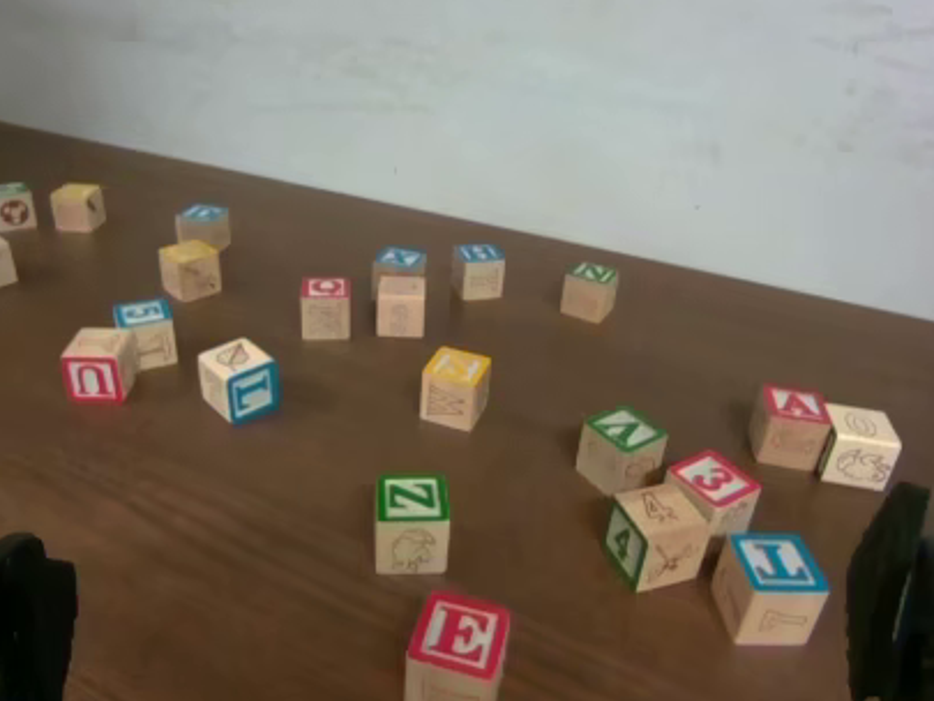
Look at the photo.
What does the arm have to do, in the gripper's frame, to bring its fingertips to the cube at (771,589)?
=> Right by 13.1cm, down by 14.4cm, forward by 14.2cm.
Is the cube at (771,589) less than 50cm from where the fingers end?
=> Yes.
